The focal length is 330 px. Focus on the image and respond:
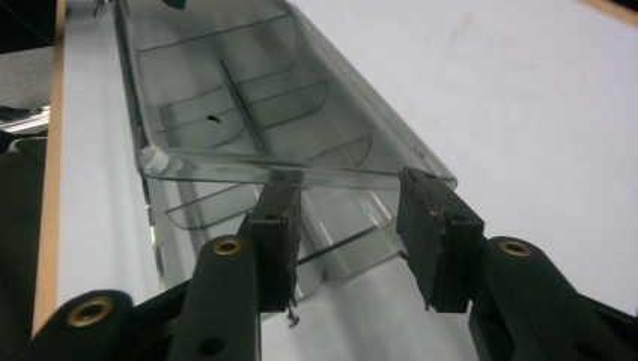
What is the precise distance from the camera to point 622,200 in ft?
0.632

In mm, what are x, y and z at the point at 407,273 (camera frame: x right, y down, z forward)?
(45, 48, 168)

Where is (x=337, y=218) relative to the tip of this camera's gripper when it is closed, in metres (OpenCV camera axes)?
(0.002, 0.015, 0.073)

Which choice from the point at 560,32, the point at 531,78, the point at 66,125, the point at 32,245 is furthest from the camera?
the point at 560,32

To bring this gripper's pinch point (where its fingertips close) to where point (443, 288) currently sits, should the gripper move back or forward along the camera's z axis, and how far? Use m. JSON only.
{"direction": "back", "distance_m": 0.034}

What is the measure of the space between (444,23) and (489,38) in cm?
4.5

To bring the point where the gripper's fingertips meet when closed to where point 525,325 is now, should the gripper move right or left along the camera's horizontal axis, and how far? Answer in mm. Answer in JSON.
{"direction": "right", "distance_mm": 24}

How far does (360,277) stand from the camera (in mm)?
166

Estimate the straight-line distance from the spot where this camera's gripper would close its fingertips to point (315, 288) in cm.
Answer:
6.9

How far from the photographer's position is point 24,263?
0.208 m

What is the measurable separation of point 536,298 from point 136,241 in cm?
18.8

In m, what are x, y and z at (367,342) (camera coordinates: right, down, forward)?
(0.023, 0.074, 0.148)

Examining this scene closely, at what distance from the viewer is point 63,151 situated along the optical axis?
22.4 cm

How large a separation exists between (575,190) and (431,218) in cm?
17.4

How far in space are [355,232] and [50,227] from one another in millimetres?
176

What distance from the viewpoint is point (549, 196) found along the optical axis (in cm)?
19.5

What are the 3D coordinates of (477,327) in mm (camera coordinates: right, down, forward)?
(34, 31, 69)

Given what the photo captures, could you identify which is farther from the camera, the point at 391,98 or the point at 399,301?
the point at 391,98

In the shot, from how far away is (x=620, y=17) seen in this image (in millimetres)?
328

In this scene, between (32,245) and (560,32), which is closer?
(32,245)

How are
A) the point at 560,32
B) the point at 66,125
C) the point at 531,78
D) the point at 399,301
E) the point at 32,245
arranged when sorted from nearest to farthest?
the point at 399,301 < the point at 32,245 < the point at 66,125 < the point at 531,78 < the point at 560,32

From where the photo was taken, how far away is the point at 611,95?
25.2 cm

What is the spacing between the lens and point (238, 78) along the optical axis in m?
0.261

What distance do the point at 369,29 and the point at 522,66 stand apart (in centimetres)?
14.0

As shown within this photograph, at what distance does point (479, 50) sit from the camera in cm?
29.2

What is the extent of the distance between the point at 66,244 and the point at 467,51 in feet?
1.083
